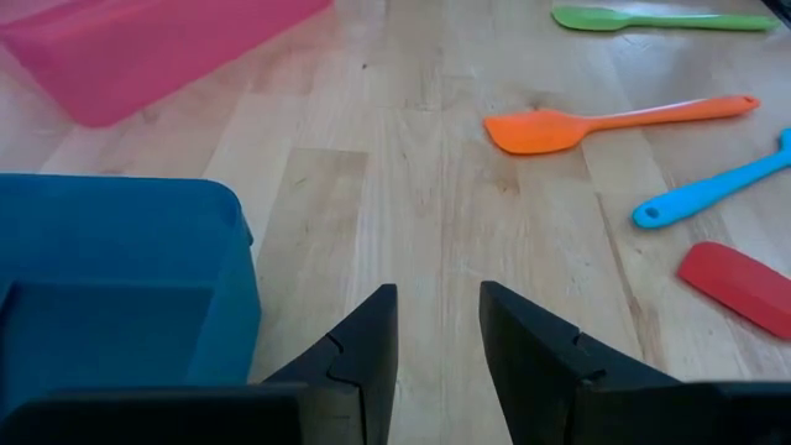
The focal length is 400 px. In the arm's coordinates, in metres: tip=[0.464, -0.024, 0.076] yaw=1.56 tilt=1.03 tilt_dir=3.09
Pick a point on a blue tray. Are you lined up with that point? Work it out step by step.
Blue tray: pixel (118, 278)
Where the gripper would land if lowered vertically: (411, 388)
Gap right in the picture ~ -0.141 m
Gap up in the picture ~ 0.046 m
Picture right, in the arm's axes = (cos(yaw), sin(yaw)) = (cos(1.56), sin(1.56)) = (0.011, 1.000)
Picture up, in the arm's axes = (-sin(yaw), cos(yaw)) = (-1.000, 0.011)
Move = gap right * picture right + gap up * picture up = -0.141 * (0.011, 1.000) + 0.046 * (-1.000, 0.011) = (-0.048, -0.140) m
Target = tip + move = (0.464, -0.024) + (-0.048, -0.140) = (0.416, -0.164) m
Distance to move = sqrt((-0.048)**2 + (-0.140)**2) = 0.148 m
Lined up (within 0.02 m)? 0.148 >= 0.02, so no
